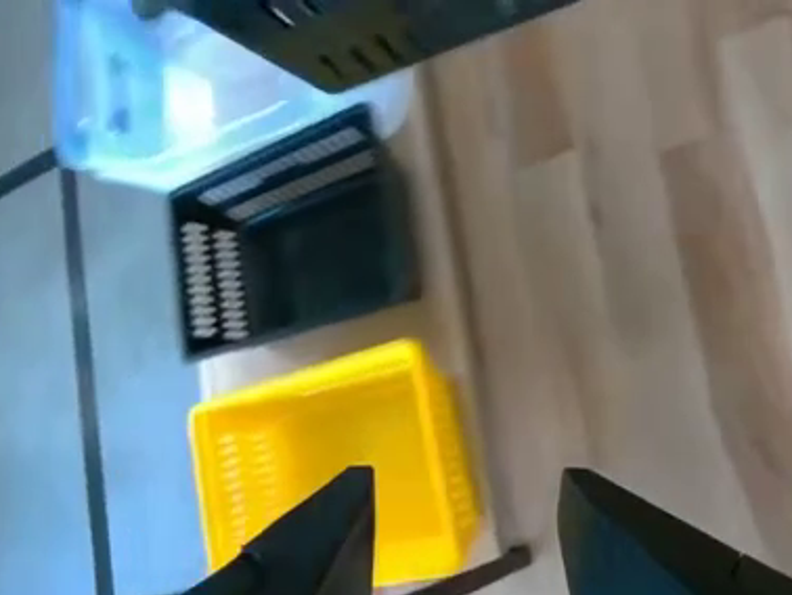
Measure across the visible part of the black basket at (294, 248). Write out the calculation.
Actual size ≈ 15.7 cm
Opposite edges: (178, 260), (405, 198)
Size in the image = √((405 − 178)² + (260 − 198)²) = 235 px
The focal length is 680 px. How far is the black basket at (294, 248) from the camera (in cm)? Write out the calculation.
Depth = focal length × actual size / size in the image = 680 × 15.7 / 235 = 45.4 cm
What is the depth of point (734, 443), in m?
0.359
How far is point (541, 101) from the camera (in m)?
0.420
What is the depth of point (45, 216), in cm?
200.3
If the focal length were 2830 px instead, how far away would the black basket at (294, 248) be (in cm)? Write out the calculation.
Depth = focal length × actual size / size in the image = 2830 × 15.7 / 235 = 189.1 cm
